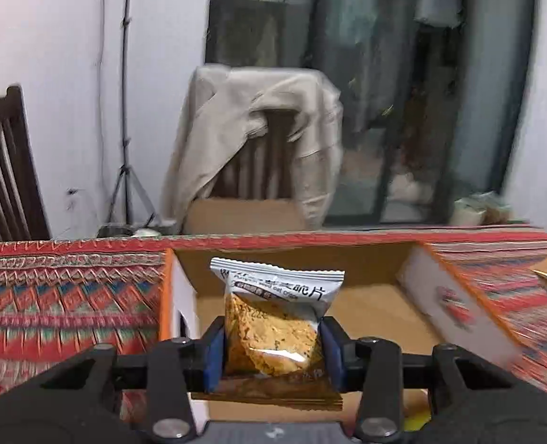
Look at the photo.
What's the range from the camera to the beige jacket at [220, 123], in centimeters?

105.7 centimeters

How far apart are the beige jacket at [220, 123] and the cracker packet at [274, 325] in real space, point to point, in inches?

39.4 inches

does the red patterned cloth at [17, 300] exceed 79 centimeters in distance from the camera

no

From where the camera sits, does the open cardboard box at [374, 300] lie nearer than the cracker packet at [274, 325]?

no

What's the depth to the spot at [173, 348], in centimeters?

9.5 centimeters

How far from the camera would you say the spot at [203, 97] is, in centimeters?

103.2 centimeters

